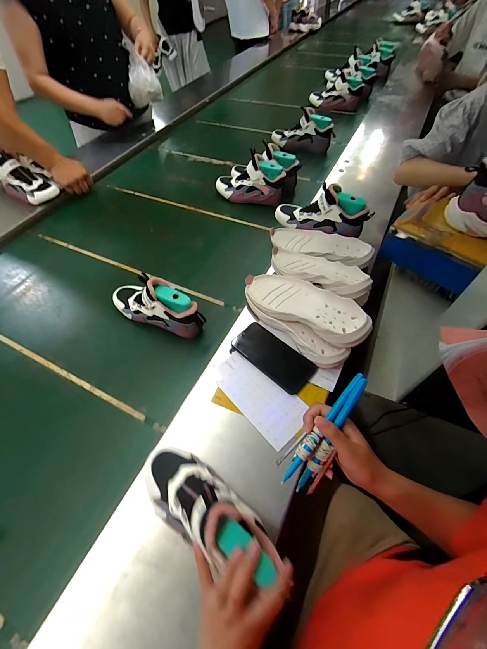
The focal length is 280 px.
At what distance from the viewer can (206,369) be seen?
0.561m

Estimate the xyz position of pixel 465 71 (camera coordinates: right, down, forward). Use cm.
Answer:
(94.6, -107.5, 120.5)

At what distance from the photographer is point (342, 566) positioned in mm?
417

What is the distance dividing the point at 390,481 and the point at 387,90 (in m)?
1.553

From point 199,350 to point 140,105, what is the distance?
107.8cm

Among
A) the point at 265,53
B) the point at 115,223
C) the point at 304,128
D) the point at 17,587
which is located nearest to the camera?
the point at 17,587

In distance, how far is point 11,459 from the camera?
1.649ft

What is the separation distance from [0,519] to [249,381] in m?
0.460

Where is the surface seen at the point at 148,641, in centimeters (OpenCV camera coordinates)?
(-11.9, 39.5, 35.3)

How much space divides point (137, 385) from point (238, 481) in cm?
27.5

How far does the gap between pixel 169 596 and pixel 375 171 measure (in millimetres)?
1163

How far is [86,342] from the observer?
0.653 metres

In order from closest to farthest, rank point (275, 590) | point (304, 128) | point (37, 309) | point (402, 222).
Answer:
point (275, 590)
point (402, 222)
point (37, 309)
point (304, 128)

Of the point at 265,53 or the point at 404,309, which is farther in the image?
the point at 265,53

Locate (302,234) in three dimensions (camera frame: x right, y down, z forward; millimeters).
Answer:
(155, -236, 746)

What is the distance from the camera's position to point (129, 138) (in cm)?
128.8

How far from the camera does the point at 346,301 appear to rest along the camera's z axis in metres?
0.536

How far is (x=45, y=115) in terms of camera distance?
1203 millimetres

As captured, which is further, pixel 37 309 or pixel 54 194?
pixel 54 194

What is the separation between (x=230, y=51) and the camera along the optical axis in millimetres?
1955

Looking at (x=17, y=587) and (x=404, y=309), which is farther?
(x=404, y=309)

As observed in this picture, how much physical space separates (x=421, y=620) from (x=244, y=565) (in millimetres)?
162

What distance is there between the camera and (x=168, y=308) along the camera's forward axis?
1.873 feet
